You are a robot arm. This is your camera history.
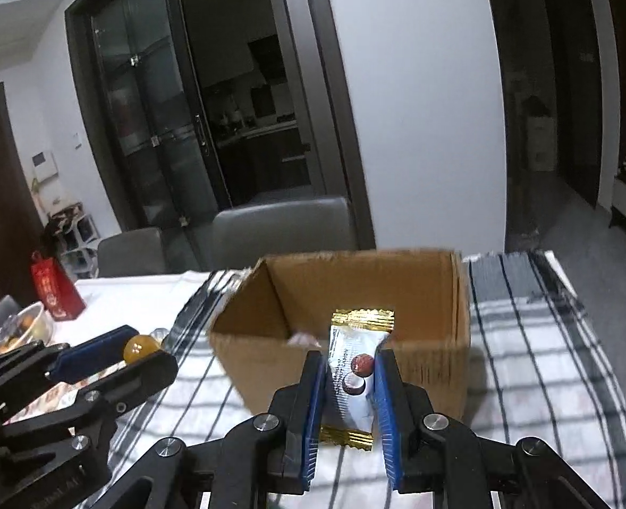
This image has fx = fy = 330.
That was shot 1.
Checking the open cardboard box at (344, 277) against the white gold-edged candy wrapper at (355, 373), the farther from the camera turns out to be the open cardboard box.
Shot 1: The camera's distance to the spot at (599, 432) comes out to 0.21 metres.
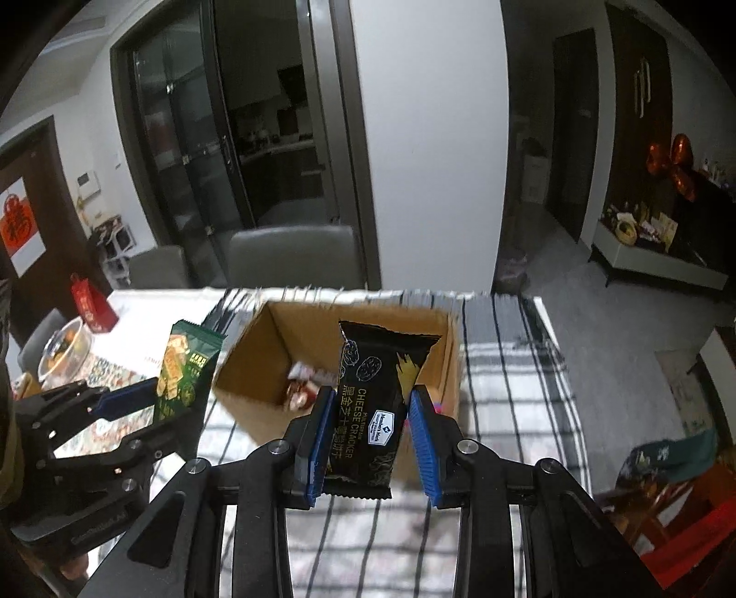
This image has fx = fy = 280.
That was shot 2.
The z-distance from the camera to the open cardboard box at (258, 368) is 0.33 metres.
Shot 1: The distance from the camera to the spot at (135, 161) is 1.73 metres.
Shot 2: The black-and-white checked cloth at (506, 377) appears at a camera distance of 0.39 metres.
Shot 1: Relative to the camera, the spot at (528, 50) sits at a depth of 2.22 metres.
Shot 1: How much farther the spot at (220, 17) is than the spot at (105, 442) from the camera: 2.79 metres.
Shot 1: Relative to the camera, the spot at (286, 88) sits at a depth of 3.35 metres.
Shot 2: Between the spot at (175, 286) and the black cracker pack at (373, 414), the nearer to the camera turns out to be the black cracker pack at (373, 414).
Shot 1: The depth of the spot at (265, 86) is 3.39 metres.
